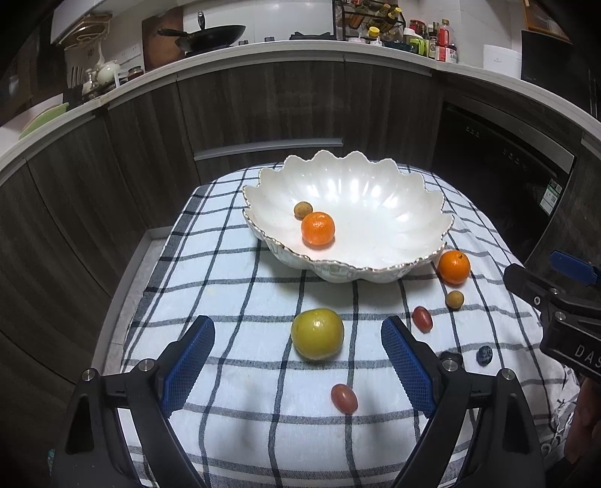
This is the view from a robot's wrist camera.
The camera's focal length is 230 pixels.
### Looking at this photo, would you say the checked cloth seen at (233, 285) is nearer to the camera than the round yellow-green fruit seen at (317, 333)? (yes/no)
No.

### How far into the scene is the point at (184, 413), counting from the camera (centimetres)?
15.9 cm.

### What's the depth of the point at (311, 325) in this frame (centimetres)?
18.2 cm.

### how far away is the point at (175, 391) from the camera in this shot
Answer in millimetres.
62 mm.

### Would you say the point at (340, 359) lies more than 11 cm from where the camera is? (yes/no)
Yes.

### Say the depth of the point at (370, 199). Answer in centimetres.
37.4 cm.

